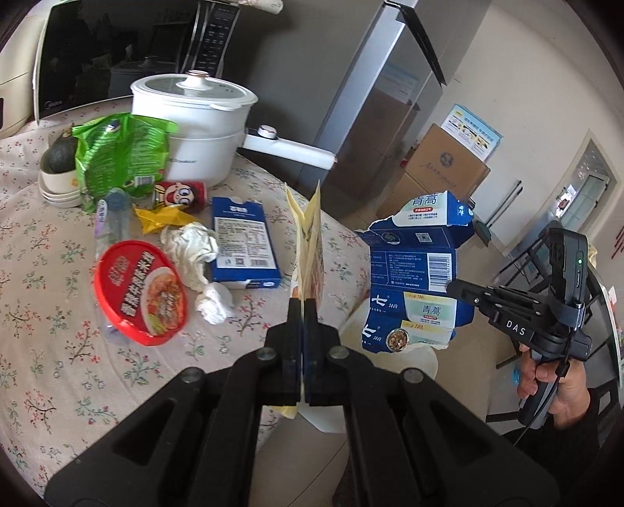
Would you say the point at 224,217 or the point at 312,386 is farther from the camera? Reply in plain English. The point at 224,217 sits farther back.
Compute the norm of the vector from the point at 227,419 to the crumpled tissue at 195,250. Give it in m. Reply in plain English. Roughly 0.246 metres.
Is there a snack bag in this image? Yes
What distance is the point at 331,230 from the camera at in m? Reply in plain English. 0.470 metres, roughly.
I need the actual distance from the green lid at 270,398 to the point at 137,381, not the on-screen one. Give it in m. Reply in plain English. I don't see any green lid in this image.
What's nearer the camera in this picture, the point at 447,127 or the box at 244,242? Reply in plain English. The box at 244,242, by the look of it.
